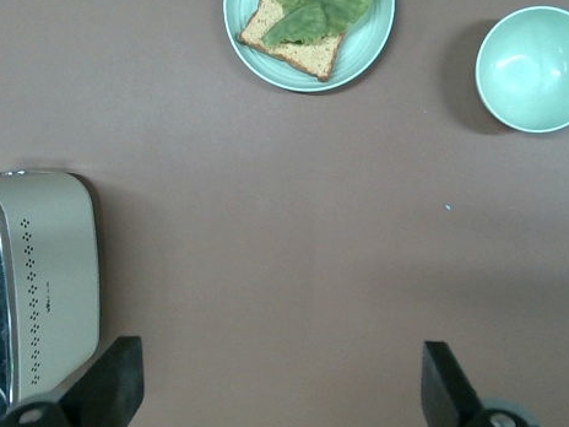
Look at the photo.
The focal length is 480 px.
Which has the larger distance to the camera, point <453, 377> or point <274, 319>?

Point <274, 319>

Is the toaster at <33, 279> further back in the scene than point <343, 180>? Yes or no?

No

Distance from camera to point <421, 352>: does it exceed 30 cm? Yes or no?

Yes

Depth to point <307, 54>, please. (in centimeters) A rough figure will do.

54 cm

